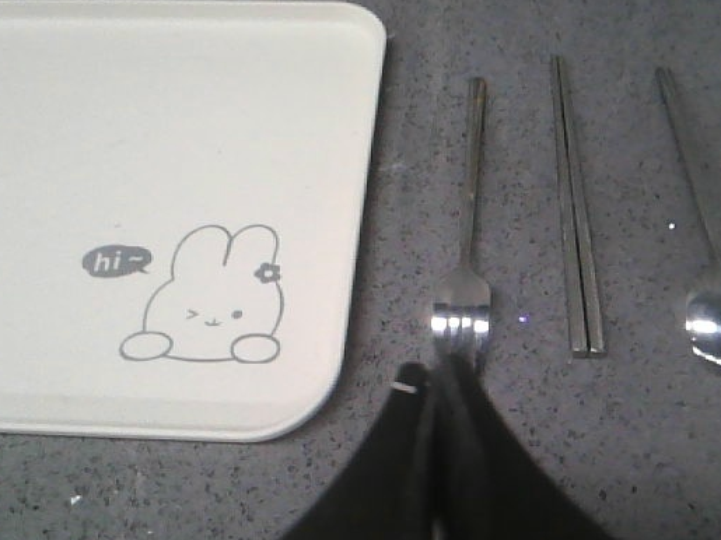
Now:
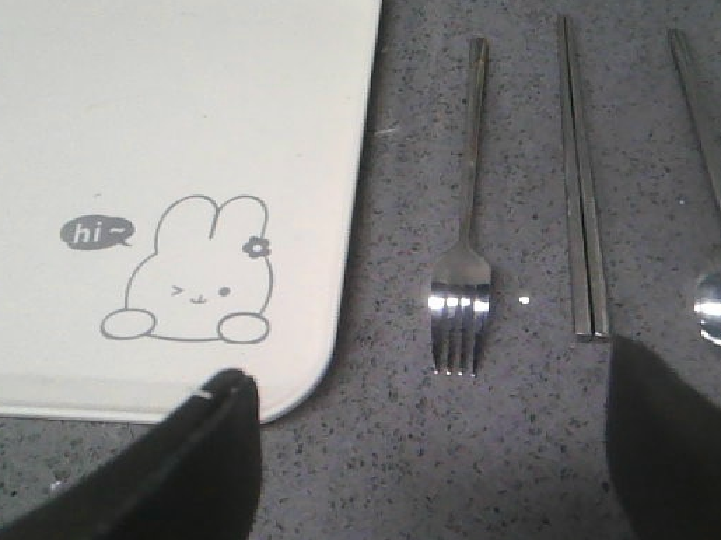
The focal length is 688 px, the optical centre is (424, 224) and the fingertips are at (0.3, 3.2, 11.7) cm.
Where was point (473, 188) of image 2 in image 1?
[472, 216]
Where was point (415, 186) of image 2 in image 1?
[417, 214]
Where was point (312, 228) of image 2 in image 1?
[321, 254]
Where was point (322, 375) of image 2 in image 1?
[330, 392]
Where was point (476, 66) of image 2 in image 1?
[475, 103]
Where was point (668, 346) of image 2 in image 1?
[661, 361]
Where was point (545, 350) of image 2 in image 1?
[543, 366]
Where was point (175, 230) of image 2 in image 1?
[191, 257]
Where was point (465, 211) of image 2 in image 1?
[465, 238]
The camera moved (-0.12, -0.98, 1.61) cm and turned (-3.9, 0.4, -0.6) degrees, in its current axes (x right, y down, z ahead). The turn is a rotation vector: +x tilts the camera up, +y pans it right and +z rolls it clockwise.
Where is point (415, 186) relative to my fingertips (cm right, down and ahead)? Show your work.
Match in image 1: (417, 214)
Lens distortion: small
Corrected for the turn = (417, 214) rotated by (3.9, -0.4, 0.6) degrees = (413, 167)
Shift in y = 167 - 186 = -19 px
Pixels from centre = 167 - 224 = -57 px
Depth = (focal length * move down - pixels from centre * move ahead) / shift = (688 * (-0.98) - (-57) * 1.61) / (-19) = (-674.24 - (-91.77)) / (-19) = -582.47 / (-19) = 30.7 cm
Right of the camera = (x - centre x) * depth / focal length = (415 - 424) * 30.7 / 688 = -0.4 cm
Down from the camera = (y - centre y) * depth / focal length = (186 - 224) * 30.7 / 688 = -1.7 cm
Offset = (right, down, depth) - fingertips = (-0.4, -1.7, 30.7) - (0.3, 3.2, 11.7) = (-0.7, -4.9, 19.0) cm
If I closed now, would that point be between the fingertips? no
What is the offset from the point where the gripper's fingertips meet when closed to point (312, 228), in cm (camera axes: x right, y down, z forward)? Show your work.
Match in image 1: (321, 254)
Lens distortion: small
Corrected for the turn = (321, 254) rotated by (3.9, -0.4, 0.6) degrees = (316, 206)
Shift in y = 206 - 228 = -22 px
Pixels from centre = 206 - 224 = -18 px
Depth = (focal length * move down - pixels from centre * move ahead) / shift = (688 * (-0.98) - (-18) * 1.61) / (-22) = (-674.24 - (-28.98)) / (-22) = -645.26 / (-22) = 29.3 cm
Right of the camera = (x - centre x) * depth / focal length = (312 - 424) * 29.3 / 688 = -4.8 cm
Down from the camera = (y - centre y) * depth / focal length = (228 - 224) * 29.3 / 688 = 0.2 cm
Offset = (right, down, depth) - fingertips = (-4.8, 0.2, 29.3) - (0.3, 3.2, 11.7) = (-5.1, -3.0, 17.6) cm
If I closed now, would that point be between the fingertips? no
